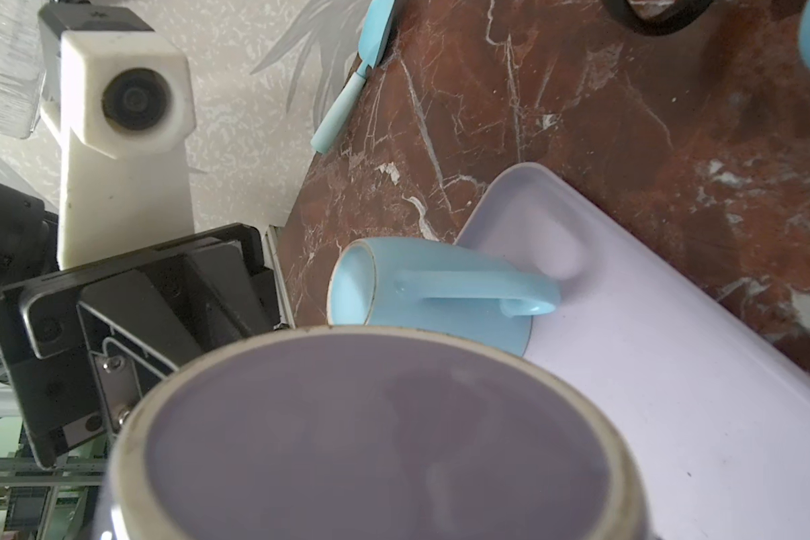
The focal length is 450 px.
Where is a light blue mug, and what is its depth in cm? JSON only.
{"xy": [428, 295], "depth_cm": 23.5}
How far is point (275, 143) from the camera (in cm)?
70.8
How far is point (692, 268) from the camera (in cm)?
20.8
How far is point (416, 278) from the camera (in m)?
0.235
